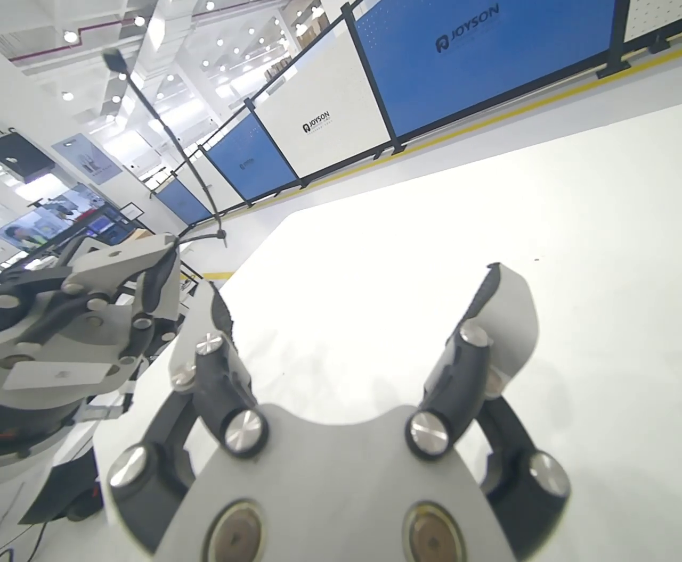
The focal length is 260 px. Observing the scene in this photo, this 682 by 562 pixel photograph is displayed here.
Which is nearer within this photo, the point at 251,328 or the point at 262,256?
the point at 251,328

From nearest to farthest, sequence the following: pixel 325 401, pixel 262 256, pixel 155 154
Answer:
1. pixel 325 401
2. pixel 262 256
3. pixel 155 154

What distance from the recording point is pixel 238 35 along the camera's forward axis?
14.970ft

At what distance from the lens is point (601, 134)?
0.911ft

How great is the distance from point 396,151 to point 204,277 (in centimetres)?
228.9

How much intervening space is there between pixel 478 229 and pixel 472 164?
160mm

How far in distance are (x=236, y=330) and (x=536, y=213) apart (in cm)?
42.9

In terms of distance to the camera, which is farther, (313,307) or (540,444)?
(313,307)

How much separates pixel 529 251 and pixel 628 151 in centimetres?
15.4

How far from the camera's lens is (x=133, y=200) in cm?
415.7

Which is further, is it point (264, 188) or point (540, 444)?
point (264, 188)

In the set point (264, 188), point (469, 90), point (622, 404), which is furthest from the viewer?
point (264, 188)

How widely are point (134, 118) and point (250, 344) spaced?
6408 mm

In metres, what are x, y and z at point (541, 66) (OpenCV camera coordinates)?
(1.316, -1.349, 1.611)

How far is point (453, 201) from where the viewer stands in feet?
1.112

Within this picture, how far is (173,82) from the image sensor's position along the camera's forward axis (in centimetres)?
463.3

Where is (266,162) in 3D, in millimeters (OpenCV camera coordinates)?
(-995, -1338, 3032)

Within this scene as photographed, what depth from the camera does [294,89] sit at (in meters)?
2.297

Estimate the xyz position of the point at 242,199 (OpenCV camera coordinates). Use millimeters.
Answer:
(-1571, -1050, 3681)

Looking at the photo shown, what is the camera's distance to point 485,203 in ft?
0.996

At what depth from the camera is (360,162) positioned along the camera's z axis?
2565 mm

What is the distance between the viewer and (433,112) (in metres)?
2.038

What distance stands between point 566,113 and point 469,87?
0.716m
